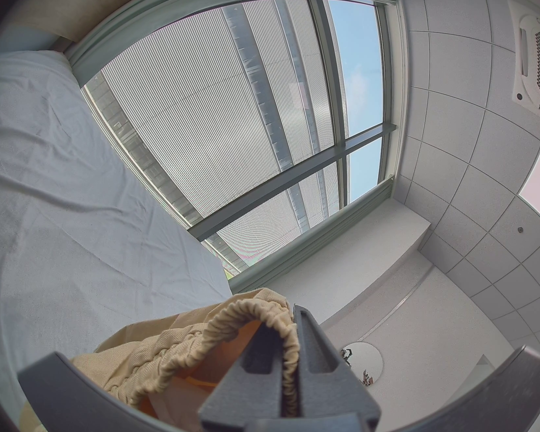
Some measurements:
- relative depth the spot at 426,181 wrt the spot at 257,142: 0.31 metres
- range to the spot at 163,170: 1.06 metres
- the spot at 408,221 depth value: 1.98 metres
- farther from viewpoint the spot at 430,132 vs the spot at 190,277: The spot at 430,132
- depth of the spot at 418,337: 1.44 metres
